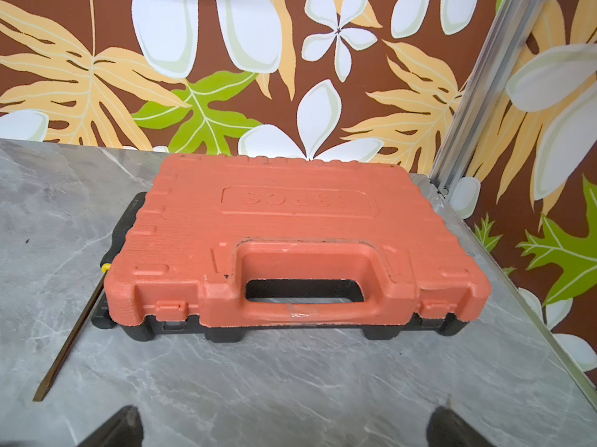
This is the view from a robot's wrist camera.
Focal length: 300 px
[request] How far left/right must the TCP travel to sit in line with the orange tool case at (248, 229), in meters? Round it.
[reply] 0.03 meters left to line up with the orange tool case at (248, 229).
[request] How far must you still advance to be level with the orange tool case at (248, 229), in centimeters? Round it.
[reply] I'd say 15 centimeters.
